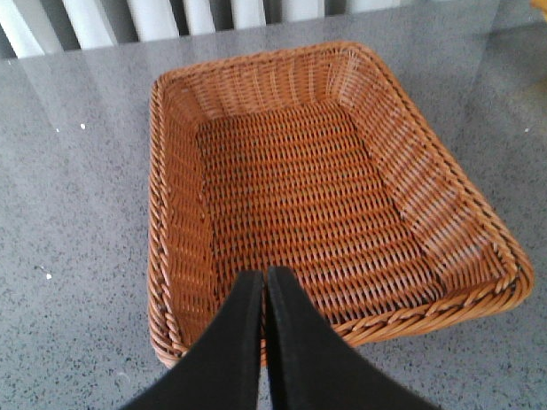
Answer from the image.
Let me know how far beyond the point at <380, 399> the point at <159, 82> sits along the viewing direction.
0.383 metres
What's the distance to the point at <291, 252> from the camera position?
0.361 metres
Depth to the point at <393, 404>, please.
0.061 metres
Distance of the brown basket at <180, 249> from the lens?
0.322 metres
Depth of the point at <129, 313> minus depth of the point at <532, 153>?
-0.093 metres
